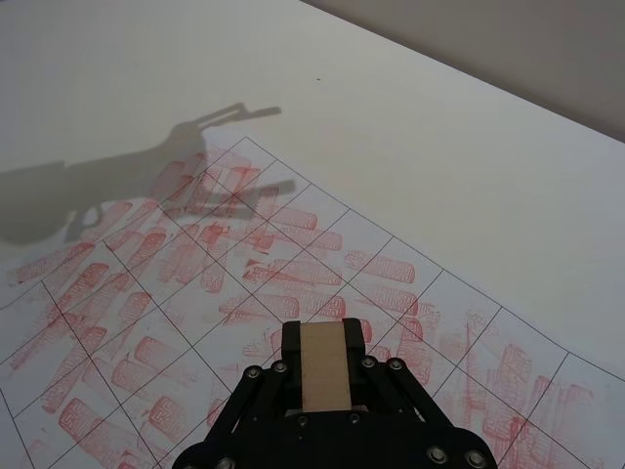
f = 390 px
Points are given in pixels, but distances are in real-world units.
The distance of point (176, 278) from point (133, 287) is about 2.3 centimeters.
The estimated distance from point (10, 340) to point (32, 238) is 6.6 centimeters.
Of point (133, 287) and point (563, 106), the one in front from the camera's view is point (133, 287).
